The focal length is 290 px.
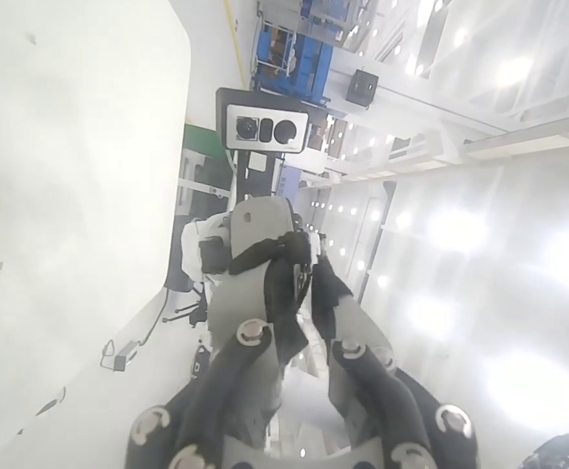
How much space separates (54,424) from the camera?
5.257ft

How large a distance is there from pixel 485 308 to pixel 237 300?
17.283 feet

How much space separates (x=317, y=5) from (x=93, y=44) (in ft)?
17.898

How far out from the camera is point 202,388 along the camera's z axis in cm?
7.7

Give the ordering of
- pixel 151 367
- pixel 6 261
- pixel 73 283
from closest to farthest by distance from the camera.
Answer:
pixel 6 261 → pixel 73 283 → pixel 151 367

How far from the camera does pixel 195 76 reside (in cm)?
292.8

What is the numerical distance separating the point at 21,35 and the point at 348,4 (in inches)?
225.96

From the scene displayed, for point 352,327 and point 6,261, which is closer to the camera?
point 352,327

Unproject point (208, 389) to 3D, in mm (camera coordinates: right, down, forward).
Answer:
(-20, 43, 76)

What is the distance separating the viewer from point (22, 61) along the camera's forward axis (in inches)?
11.96

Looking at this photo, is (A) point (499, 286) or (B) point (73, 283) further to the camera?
(A) point (499, 286)

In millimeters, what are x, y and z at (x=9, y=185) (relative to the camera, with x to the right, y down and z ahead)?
(-250, -40, 300)

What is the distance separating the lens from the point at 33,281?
1.110ft

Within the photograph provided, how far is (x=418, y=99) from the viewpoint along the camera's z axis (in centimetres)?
513.6

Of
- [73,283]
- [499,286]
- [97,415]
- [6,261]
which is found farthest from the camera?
[499,286]

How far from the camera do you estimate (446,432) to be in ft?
0.203

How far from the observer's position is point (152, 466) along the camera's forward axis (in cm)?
6.5

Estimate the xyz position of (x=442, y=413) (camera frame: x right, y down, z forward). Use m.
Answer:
(0.041, 0.046, 0.066)

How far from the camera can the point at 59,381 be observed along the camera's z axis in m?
0.396

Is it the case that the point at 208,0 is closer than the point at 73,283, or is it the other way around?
the point at 73,283

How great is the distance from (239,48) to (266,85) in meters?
1.167

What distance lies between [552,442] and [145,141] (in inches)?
35.81

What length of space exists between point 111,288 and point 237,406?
52.2 cm
